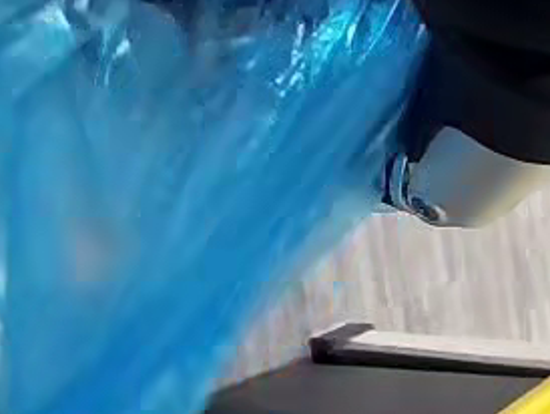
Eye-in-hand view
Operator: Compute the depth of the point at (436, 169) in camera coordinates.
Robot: ~118 millimetres
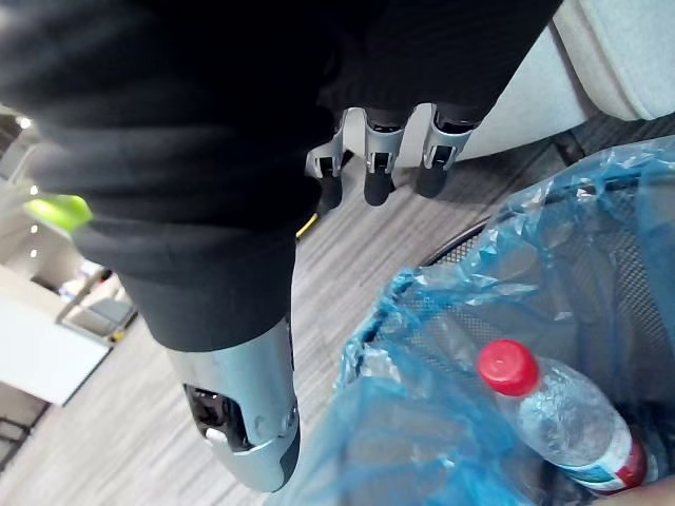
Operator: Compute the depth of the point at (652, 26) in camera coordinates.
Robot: ~236 millimetres
